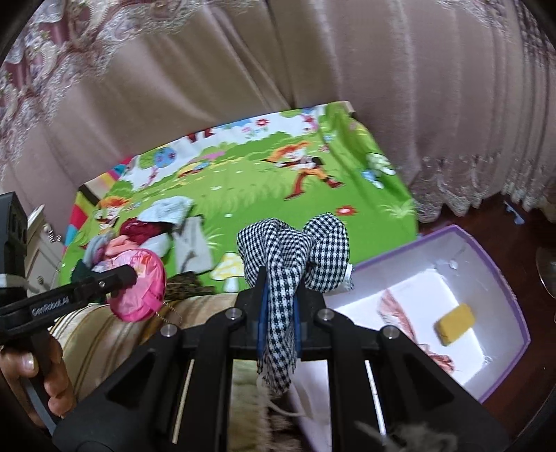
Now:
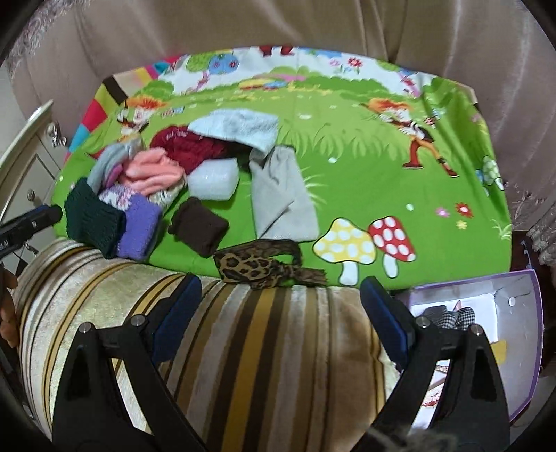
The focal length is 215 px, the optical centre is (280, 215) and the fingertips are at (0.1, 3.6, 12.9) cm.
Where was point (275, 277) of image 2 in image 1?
[183, 293]
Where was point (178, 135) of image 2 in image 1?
[133, 225]
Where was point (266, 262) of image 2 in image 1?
[174, 285]
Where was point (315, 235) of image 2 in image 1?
[210, 267]
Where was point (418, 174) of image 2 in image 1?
[299, 200]
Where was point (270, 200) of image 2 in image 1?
[181, 253]
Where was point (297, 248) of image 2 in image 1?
[195, 275]
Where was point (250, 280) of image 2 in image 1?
[168, 296]
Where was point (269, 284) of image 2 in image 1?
[178, 297]
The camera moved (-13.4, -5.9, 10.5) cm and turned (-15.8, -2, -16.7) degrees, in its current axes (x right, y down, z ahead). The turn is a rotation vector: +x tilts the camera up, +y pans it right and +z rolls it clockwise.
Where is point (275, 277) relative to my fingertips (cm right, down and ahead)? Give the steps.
Match in image 1: (183, 293)
Lens distortion: too large to triangulate
Estimated depth ≈ 16.8 cm
Right of the camera ≈ -0.4 cm
Down from the camera ≈ 5.0 cm
From the fingertips = (right, down, depth) - fingertips = (-0.4, 5.0, 16.8) - (0.1, 3.6, 12.9) = (-0.5, 1.4, 3.9) cm
Between the fingers? no
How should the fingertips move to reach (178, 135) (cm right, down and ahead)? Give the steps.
Match in image 1: (133, 225)
Lens distortion: too large to triangulate
Estimated depth ≈ 25.5 cm
Right of the camera ≈ -14.0 cm
Down from the camera ≈ -11.0 cm
From the fingertips = (right, down, depth) - fingertips = (-14.0, -11.0, 25.5) - (0.1, 3.6, 12.9) = (-14.1, -14.6, 12.6) cm
Between the fingers? no
